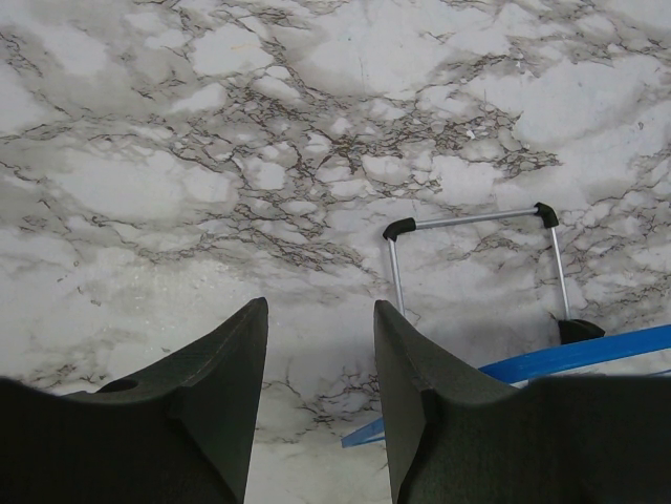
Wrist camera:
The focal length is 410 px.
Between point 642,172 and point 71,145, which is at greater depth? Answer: Point 642,172.
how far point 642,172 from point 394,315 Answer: ~384 millimeters.
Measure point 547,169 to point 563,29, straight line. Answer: ~139 millimeters.
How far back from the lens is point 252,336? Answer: ~123 millimeters.
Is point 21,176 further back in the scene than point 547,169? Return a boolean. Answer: False
